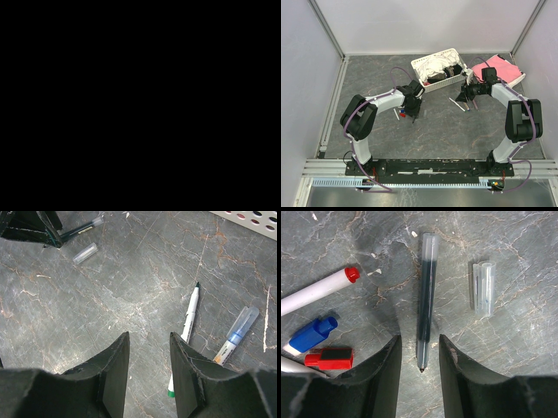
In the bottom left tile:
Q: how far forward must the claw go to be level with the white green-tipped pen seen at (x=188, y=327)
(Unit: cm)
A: 3.9 centimetres
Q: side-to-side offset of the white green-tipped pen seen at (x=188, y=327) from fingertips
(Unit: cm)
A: 4.2 centimetres to the right
